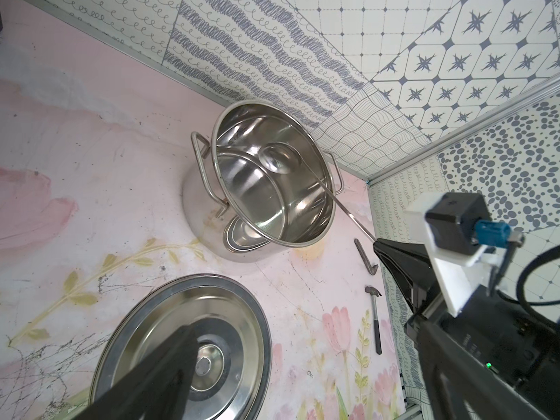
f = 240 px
How close are the fingertips to the lid located at (207, 299), distance-wise? Report lengths in inches. Digits only.
Answer: 14.8
